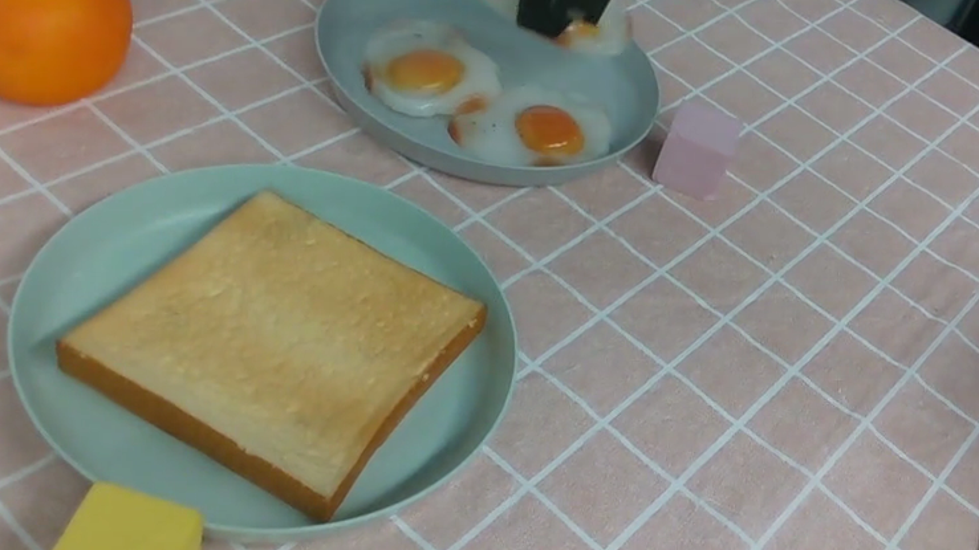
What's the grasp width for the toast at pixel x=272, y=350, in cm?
11.6cm

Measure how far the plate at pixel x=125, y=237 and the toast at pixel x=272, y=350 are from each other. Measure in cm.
10.5cm

